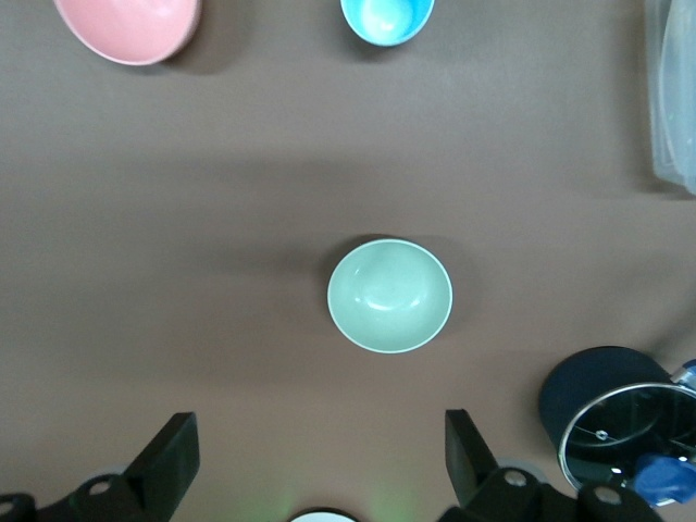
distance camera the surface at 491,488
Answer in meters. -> 0.101
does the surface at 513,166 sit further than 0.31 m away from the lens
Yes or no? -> Yes.
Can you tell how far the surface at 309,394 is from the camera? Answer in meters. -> 0.568
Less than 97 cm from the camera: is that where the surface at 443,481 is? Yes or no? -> Yes.
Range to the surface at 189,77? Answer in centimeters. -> 44.3
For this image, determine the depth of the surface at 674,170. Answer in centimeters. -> 40.2
